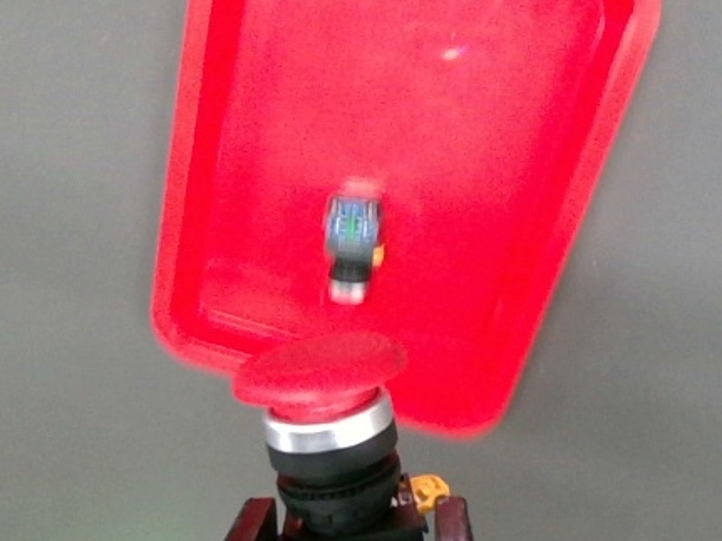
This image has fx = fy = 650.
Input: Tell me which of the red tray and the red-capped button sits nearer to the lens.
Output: red-capped button
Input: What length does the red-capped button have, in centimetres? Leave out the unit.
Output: 3.8
